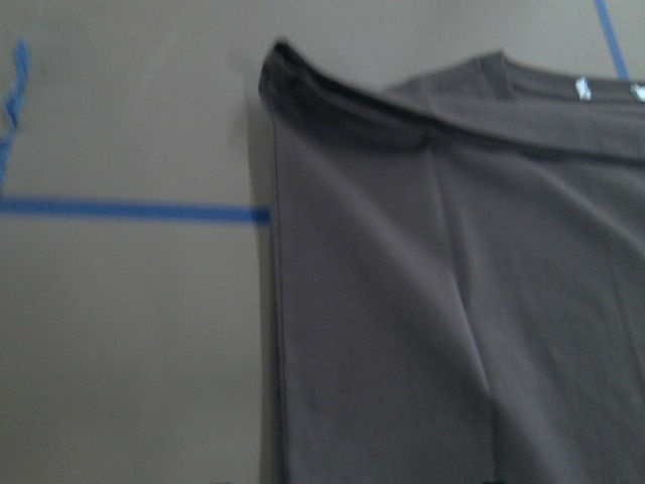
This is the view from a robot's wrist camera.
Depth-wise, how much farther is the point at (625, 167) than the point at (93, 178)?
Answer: About 2.9 inches
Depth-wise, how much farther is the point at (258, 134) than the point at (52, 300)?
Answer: About 2.0 inches
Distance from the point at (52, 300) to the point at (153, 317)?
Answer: About 1.8 inches
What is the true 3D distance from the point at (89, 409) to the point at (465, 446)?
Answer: About 6.9 inches
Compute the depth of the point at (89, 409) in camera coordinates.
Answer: About 8.0 inches
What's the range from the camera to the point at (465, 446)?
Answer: About 9.1 inches
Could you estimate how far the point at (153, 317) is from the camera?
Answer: About 8.7 inches
